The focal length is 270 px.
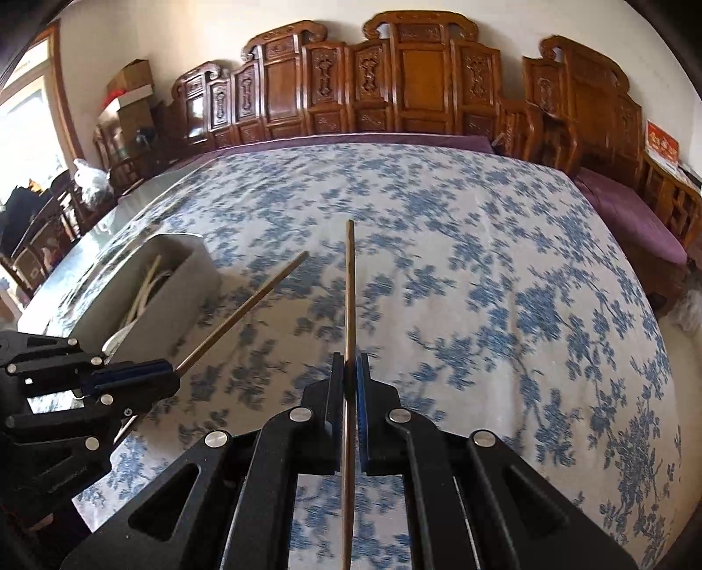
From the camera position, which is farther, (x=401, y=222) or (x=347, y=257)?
(x=401, y=222)

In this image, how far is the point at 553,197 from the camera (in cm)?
34.6

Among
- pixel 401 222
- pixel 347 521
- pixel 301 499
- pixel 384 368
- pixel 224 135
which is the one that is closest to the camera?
pixel 347 521

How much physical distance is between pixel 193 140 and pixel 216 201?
5.046ft

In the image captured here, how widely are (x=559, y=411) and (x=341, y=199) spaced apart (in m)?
0.359

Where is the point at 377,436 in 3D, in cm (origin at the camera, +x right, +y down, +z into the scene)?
(0.8, 4.2, 7.3)

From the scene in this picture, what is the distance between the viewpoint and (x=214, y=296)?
26.1 cm

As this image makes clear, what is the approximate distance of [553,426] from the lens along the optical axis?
133 millimetres

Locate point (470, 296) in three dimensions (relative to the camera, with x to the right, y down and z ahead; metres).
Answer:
(0.107, 0.000, 0.224)

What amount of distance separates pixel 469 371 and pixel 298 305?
0.154 metres

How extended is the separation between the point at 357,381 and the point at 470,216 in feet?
0.953

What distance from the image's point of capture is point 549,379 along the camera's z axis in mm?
158

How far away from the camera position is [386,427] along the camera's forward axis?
0.077 m

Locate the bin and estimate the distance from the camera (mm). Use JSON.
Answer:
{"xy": [175, 289], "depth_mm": 211}

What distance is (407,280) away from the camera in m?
0.245

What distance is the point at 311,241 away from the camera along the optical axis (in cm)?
30.5

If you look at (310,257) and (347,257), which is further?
(310,257)

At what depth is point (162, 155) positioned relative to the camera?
55.27 inches
